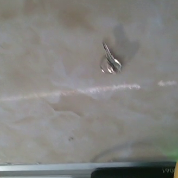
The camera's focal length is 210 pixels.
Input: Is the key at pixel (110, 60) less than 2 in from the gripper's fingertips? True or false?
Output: false
